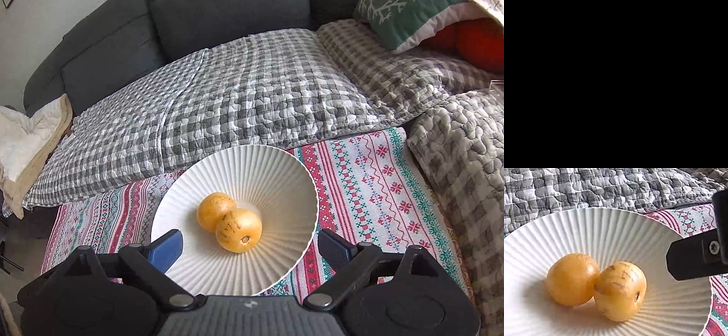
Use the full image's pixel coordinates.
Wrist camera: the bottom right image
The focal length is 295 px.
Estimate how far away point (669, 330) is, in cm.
23.7
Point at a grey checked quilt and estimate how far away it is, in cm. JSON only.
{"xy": [513, 169], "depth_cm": 37.8}
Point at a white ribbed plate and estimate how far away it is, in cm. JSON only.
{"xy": [522, 271], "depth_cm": 29.2}
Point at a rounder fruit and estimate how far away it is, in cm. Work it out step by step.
Location: (571, 278)
Edges: (564, 305), (578, 253)
Apparent span = √((578 - 564)² + (305 - 253)²) = 54 px
True span ≈ 4.9 cm
Distance = focal length · true span / apparent span = 295 · 4.9 / 54 = 26.8 cm
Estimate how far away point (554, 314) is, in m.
0.27
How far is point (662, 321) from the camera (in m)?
0.25
